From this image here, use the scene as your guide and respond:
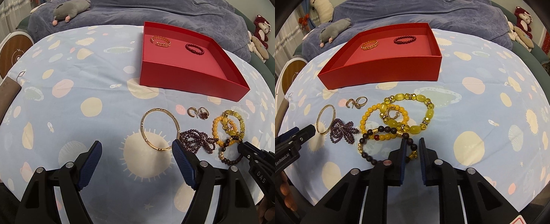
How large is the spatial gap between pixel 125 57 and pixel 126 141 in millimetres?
182

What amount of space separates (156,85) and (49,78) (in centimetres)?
23.1

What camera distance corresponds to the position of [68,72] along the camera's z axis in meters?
0.200

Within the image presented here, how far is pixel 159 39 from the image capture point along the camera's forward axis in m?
0.297

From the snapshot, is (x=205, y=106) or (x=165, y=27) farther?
(x=165, y=27)

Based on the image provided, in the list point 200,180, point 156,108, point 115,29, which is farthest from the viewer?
point 115,29

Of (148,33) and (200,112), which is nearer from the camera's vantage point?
(200,112)

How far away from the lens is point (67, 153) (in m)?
0.126

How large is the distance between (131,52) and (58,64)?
183 mm

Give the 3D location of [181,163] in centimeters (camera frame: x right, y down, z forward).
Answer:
(3.9, 4.5, 8.9)

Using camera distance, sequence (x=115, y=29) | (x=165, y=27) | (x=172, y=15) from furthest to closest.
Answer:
1. (x=172, y=15)
2. (x=115, y=29)
3. (x=165, y=27)

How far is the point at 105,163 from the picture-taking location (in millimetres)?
127

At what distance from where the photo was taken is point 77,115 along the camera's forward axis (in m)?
0.155

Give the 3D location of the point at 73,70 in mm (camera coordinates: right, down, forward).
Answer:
(-134, -85, 203)

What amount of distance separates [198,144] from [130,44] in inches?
10.78

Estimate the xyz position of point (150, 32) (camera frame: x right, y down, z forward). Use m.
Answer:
(0.041, -0.250, 0.302)

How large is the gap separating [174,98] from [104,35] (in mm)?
301

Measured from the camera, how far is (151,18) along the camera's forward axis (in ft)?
2.049

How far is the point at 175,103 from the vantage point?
0.179 metres

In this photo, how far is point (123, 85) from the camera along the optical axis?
0.188m

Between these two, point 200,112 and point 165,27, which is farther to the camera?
point 165,27

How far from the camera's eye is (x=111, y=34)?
0.992 ft

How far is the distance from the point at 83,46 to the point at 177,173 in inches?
13.91
